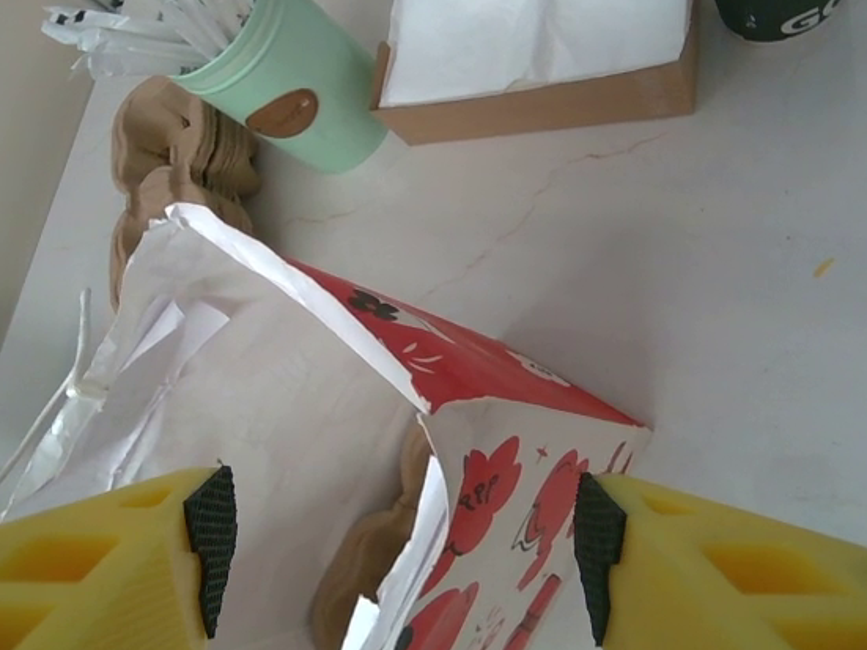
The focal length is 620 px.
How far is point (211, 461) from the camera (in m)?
0.273
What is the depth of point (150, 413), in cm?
23.9
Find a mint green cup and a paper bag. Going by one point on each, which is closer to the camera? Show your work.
Mint green cup: pixel (293, 79), depth ≈ 41.7 cm
Paper bag: pixel (195, 395), depth ≈ 25.4 cm
Compare the depths: 25.4 < 41.7
Answer: paper bag
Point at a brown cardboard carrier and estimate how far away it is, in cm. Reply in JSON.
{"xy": [653, 92], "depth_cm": 35.9}
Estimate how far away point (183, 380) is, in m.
0.244
